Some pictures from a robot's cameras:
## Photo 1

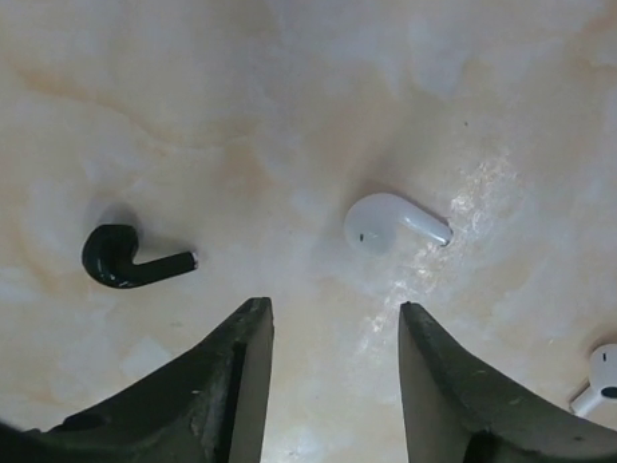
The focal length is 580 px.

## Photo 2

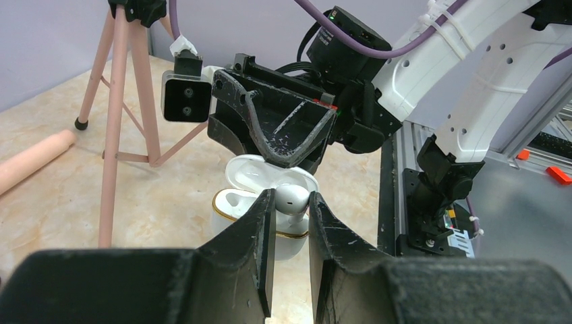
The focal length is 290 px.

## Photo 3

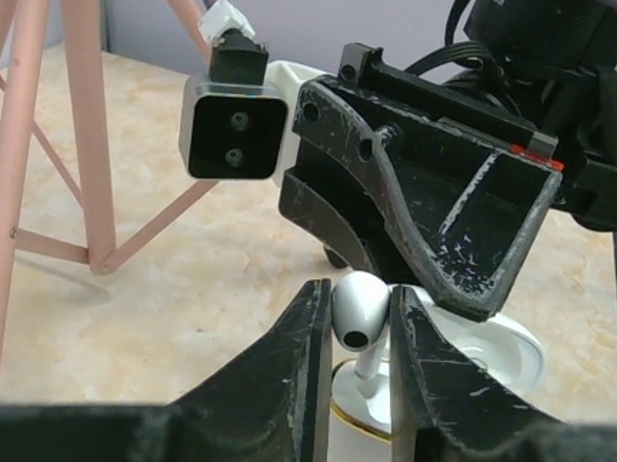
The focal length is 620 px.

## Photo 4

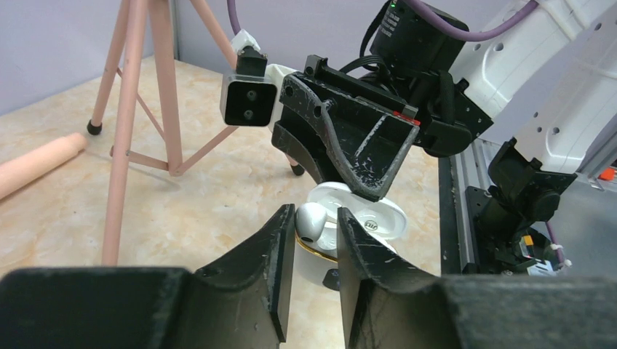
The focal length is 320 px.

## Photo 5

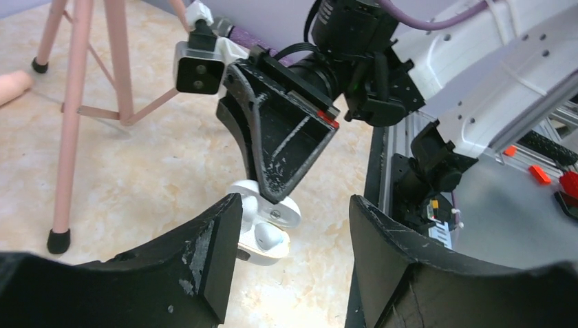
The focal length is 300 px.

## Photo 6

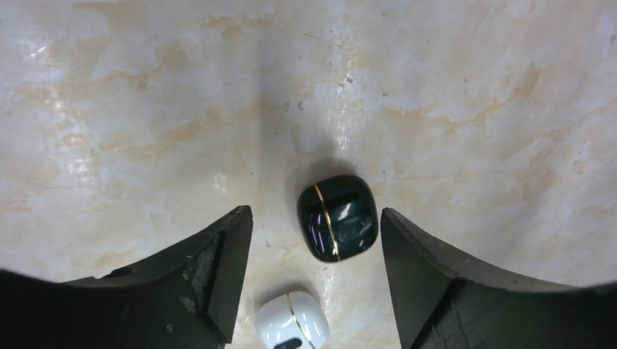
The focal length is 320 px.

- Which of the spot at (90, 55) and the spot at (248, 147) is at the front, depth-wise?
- The spot at (90, 55) is nearer.
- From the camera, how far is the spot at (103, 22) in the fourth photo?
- The camera is 61.4 centimeters from the spot at (103, 22) in the fourth photo.
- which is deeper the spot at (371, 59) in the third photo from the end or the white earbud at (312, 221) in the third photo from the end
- The spot at (371, 59) in the third photo from the end is deeper.
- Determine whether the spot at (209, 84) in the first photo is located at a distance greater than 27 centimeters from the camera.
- No
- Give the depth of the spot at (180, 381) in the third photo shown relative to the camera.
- It's about 41.1 centimeters away.
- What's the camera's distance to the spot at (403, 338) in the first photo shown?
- About 13.1 centimeters from the camera.
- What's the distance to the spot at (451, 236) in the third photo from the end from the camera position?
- Around 48.4 centimeters.
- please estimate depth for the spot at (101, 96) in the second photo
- I'd say 61.5 centimeters.
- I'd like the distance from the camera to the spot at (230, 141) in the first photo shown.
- Looks like 16.0 centimeters.
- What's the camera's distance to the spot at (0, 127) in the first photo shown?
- It's roughly 16.0 centimeters from the lens.
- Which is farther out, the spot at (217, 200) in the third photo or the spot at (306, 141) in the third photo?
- That would be the spot at (217, 200) in the third photo.
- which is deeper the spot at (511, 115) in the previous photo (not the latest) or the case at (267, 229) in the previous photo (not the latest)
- The spot at (511, 115) in the previous photo (not the latest) is farther.
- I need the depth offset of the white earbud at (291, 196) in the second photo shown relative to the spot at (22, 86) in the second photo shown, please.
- Depth difference is -40.9 centimeters.
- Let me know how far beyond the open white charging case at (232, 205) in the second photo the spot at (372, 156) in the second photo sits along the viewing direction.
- Approximately 49.2 centimeters.
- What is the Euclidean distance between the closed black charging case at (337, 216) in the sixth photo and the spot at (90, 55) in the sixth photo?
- Best guess: 13.4 centimeters.
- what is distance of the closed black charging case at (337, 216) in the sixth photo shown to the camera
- Looks like 16.8 centimeters.
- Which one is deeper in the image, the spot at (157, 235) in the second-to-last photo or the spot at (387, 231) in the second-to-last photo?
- The spot at (157, 235) in the second-to-last photo.
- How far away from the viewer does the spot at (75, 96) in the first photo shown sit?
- The camera is 15.6 centimeters from the spot at (75, 96) in the first photo shown.
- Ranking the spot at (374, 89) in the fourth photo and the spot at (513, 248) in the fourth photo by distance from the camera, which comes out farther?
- The spot at (513, 248) in the fourth photo is more distant.
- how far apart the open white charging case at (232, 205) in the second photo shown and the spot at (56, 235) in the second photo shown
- Somewhere around 36.6 centimeters.
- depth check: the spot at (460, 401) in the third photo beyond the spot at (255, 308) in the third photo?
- No
